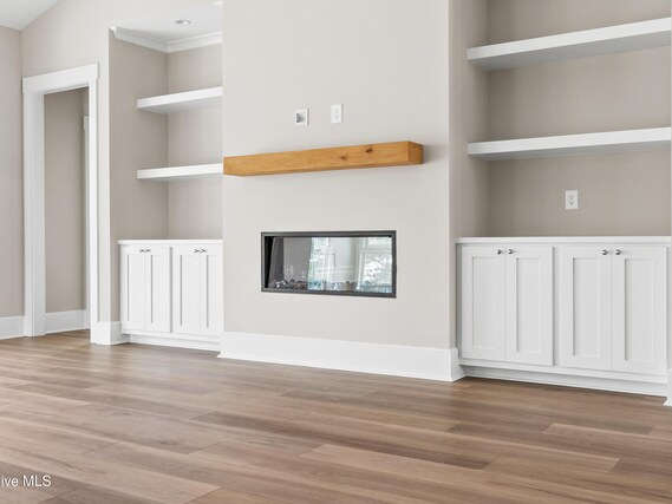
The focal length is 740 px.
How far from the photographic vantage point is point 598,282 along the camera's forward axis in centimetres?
391

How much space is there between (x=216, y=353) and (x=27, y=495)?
3.00 m

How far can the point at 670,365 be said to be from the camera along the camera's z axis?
12.1 feet

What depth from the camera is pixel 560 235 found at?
4422 millimetres

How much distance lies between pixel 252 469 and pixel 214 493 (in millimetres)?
273

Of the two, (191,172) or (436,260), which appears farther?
(191,172)

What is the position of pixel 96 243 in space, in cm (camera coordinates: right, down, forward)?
(-190, -7, 585)

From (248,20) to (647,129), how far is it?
8.65 feet

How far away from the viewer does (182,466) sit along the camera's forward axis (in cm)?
261

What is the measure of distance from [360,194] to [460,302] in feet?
2.92

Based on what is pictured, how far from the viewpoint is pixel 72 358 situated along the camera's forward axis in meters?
5.13

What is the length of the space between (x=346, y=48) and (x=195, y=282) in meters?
2.01

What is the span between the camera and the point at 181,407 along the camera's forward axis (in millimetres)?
3539

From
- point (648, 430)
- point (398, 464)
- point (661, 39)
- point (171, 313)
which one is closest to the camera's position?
point (398, 464)

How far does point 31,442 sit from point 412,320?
87.5 inches

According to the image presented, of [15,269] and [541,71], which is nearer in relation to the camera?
[541,71]

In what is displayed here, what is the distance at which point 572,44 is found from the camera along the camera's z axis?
407cm

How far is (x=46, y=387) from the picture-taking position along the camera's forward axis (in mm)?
4047

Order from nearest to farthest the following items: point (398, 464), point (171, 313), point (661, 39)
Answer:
point (398, 464)
point (661, 39)
point (171, 313)

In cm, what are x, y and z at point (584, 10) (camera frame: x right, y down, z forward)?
(145, -142, 439)

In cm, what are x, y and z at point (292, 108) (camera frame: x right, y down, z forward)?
(-28, -93, 483)

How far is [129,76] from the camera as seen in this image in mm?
5898

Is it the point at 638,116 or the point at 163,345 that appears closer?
the point at 638,116
